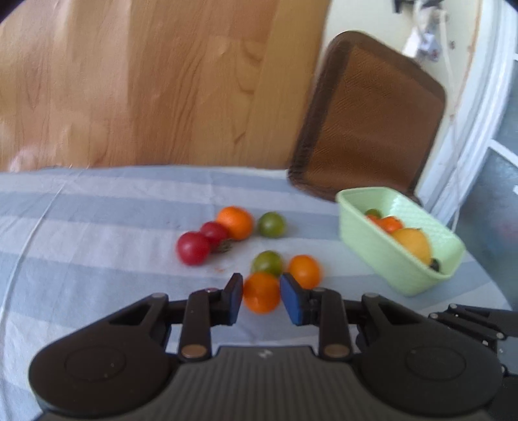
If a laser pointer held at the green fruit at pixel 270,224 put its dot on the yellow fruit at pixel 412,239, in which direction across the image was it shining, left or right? Right
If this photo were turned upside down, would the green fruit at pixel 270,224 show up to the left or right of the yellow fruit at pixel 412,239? Right
